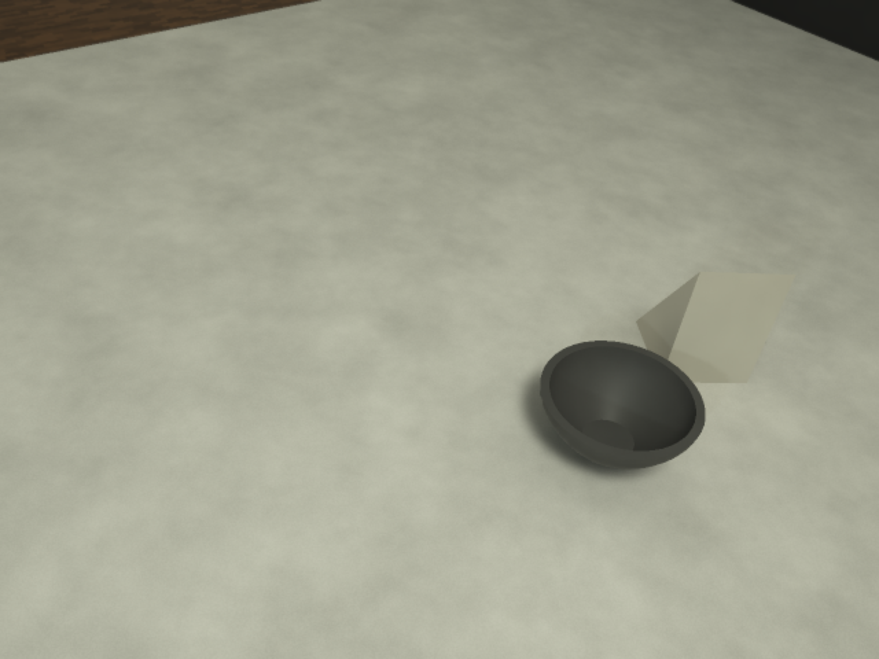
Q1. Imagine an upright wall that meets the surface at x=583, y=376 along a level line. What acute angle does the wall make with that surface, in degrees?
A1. 35

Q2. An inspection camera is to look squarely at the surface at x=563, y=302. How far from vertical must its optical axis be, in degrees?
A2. 0

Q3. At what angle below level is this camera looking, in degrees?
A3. 40

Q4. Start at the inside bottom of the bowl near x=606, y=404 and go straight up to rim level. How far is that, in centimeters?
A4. 3.4

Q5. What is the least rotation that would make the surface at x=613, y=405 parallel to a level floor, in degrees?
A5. 44

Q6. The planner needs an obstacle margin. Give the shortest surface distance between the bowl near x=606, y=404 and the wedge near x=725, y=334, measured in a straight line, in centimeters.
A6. 2.2

